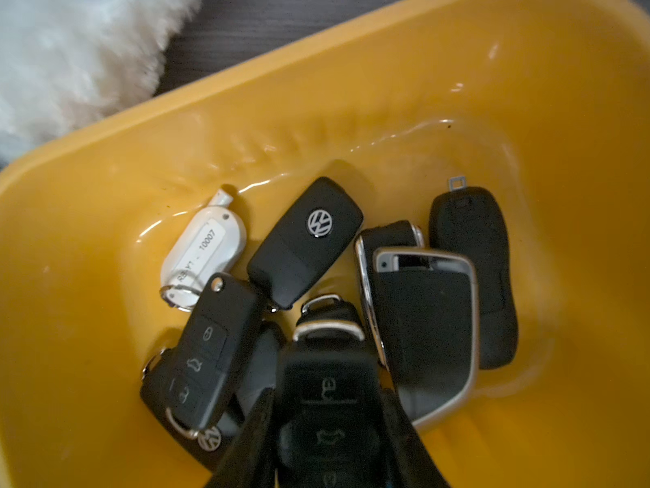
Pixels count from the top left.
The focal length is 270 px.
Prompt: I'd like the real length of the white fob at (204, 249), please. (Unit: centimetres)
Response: close to 5.2 cm

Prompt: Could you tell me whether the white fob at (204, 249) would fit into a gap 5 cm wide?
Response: yes

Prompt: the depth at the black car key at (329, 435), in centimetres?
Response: Approximately 6.9 cm.

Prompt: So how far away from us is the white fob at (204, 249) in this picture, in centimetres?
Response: Roughly 13.4 cm from the viewpoint.

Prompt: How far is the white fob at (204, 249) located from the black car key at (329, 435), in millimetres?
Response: That's roughly 99 mm.

